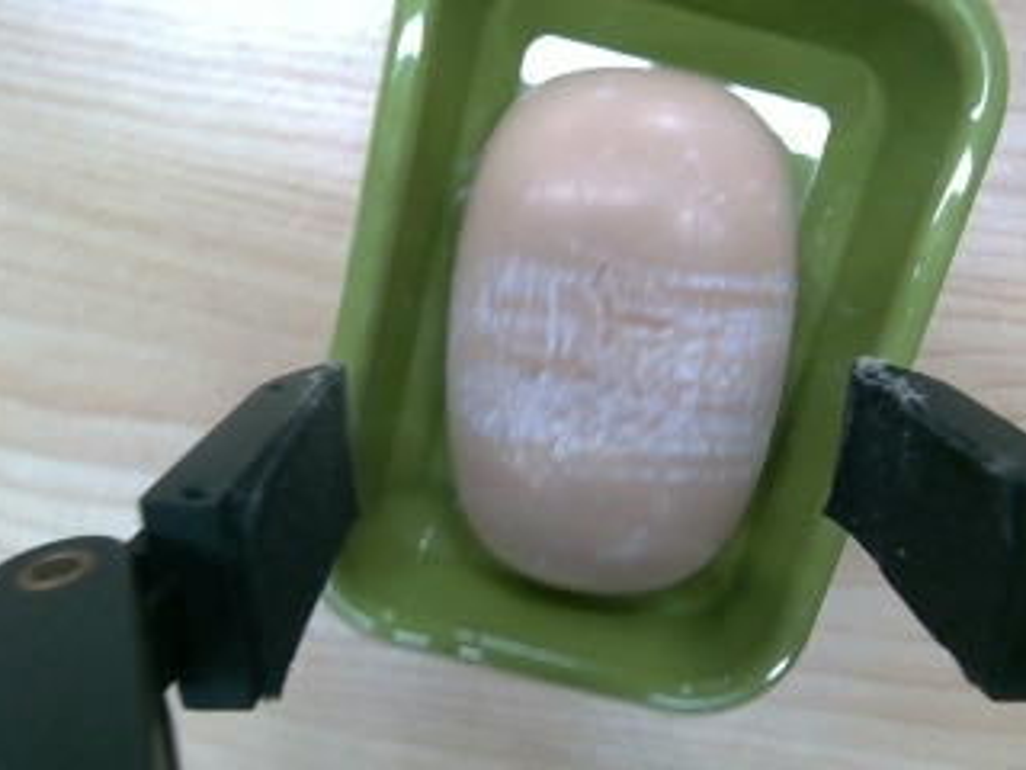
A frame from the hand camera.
distance camera the soap bar
[A] 194 mm [B] 406 mm [C] 92 mm
C
What's the actual width across the soap bar?
[A] 88 mm [B] 53 mm [C] 32 mm [D] 19 mm
B
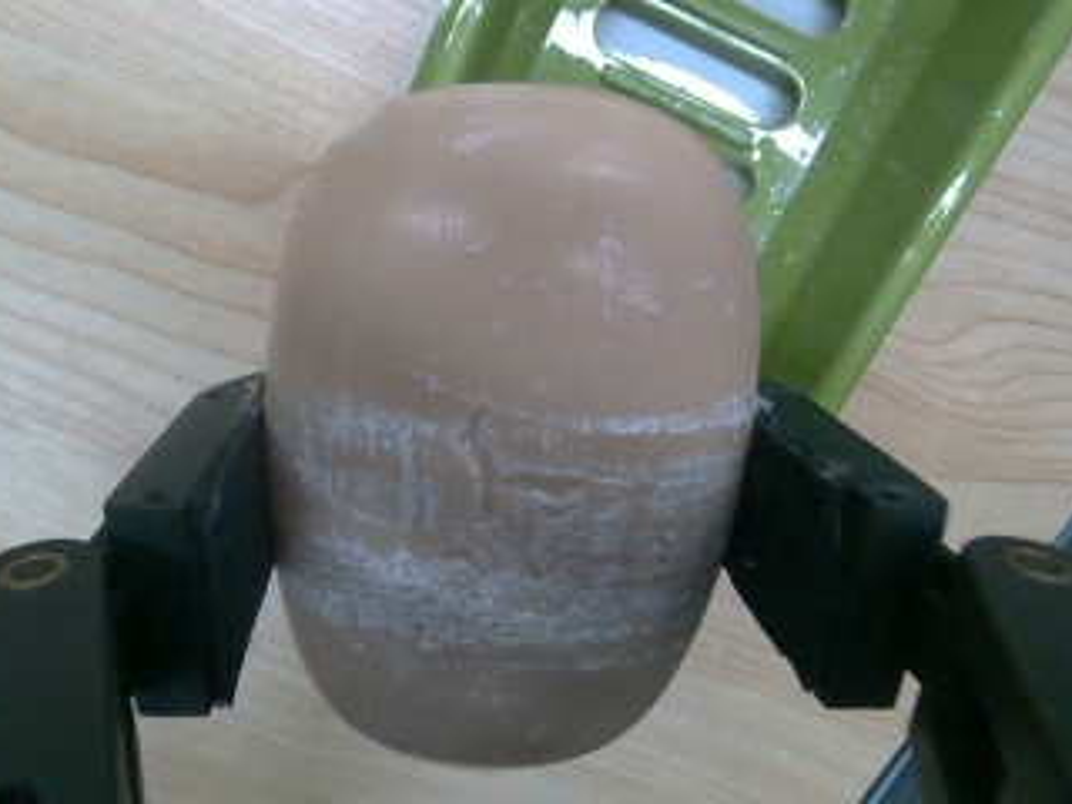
distance camera the green soap dish
[A] 36 mm [B] 70 mm [C] 137 mm [D] 18 mm
C
What's the actual width across the tan oval soap bar?
[A] 100 mm [B] 52 mm
B
